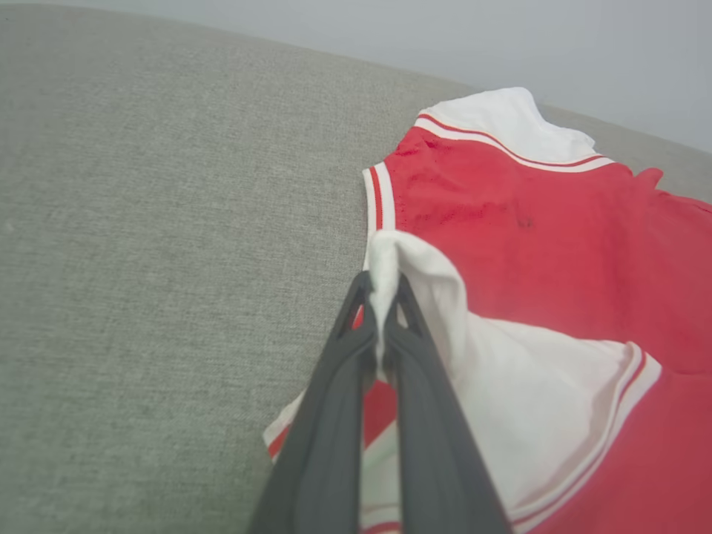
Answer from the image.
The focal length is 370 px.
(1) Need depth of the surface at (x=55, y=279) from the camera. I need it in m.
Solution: The depth is 0.163 m.
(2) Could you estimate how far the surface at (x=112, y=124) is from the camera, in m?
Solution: 0.222 m from the camera.
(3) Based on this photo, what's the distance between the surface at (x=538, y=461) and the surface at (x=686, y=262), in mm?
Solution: Roughly 195 mm in a straight line.
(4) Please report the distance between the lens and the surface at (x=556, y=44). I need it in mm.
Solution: Its depth is about 455 mm.
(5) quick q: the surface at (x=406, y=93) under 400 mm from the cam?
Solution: yes
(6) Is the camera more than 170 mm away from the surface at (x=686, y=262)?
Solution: yes
